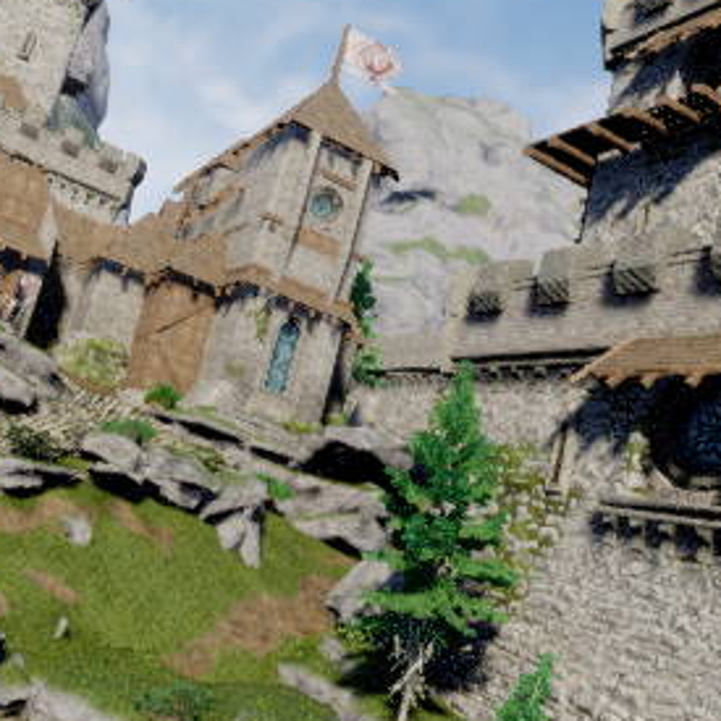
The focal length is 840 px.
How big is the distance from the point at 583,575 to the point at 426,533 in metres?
4.58

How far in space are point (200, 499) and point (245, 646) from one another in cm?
671

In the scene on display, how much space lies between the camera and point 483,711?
25.1 m

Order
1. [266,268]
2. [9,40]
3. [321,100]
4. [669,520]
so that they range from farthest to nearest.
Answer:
[9,40] > [321,100] > [266,268] > [669,520]

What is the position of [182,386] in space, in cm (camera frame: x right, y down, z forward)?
(-953, 133, 4272)

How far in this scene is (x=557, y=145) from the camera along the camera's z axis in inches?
1469

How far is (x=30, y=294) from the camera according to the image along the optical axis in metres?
41.0

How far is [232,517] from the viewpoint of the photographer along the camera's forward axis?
32.2 metres

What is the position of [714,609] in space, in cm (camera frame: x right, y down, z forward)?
(806, 585, 2185)

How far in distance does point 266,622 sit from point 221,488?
5414 millimetres

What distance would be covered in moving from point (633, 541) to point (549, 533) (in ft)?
9.80

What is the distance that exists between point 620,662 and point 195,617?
1273cm

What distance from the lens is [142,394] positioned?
1617 inches

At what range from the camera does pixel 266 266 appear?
4268 cm

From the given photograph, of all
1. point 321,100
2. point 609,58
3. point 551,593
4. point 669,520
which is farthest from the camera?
point 321,100

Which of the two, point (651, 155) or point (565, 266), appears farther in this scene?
point (651, 155)

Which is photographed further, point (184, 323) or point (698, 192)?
point (184, 323)

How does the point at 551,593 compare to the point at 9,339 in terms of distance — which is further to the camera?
the point at 9,339

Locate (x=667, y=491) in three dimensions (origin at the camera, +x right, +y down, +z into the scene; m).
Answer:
(7.81, 3.43, 24.20)

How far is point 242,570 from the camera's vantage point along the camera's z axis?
3123 cm

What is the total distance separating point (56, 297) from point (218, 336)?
10152 millimetres

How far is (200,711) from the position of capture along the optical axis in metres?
19.7

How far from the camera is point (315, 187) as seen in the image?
44.3 m
